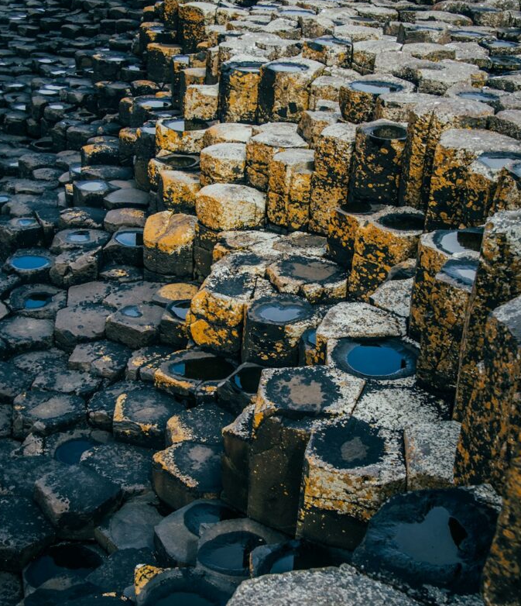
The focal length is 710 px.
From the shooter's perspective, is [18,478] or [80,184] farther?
[80,184]

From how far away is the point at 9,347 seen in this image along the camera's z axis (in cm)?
647

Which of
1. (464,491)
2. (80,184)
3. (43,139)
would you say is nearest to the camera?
(464,491)

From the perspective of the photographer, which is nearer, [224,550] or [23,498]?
[224,550]

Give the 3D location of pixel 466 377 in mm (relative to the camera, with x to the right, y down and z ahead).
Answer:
(840, 305, 2903)

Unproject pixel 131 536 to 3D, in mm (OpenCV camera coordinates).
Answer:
(-772, 1402, 4280)

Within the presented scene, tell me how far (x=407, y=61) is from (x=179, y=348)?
324cm

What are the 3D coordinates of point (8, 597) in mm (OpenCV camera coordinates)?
(-1464, 1710, 4150)

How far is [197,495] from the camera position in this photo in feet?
13.6

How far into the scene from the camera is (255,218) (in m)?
5.84

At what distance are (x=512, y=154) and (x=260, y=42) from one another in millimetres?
4343

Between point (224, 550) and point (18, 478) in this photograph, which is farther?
point (18, 478)

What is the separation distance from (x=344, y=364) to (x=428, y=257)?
2.27 feet

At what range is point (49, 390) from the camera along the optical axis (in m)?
5.91

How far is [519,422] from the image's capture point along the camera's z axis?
2108 millimetres

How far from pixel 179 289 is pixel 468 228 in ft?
10.7

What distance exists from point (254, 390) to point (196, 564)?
52.2 inches

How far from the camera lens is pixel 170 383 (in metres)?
5.28

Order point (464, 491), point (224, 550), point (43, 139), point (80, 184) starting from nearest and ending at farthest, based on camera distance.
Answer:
point (464, 491) → point (224, 550) → point (80, 184) → point (43, 139)

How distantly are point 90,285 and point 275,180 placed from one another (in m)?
2.49

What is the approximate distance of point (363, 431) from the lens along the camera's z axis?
10.5ft

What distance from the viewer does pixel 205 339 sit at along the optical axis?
5.18m
